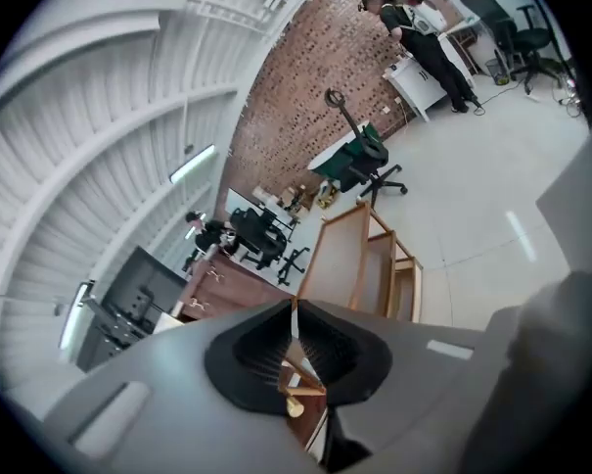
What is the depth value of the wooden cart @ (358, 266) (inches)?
17.8
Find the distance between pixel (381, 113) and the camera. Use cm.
182.5
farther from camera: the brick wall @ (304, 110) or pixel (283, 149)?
pixel (283, 149)
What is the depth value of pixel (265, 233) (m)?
1.941
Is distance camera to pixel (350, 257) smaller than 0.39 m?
no
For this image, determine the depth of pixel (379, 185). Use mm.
1391
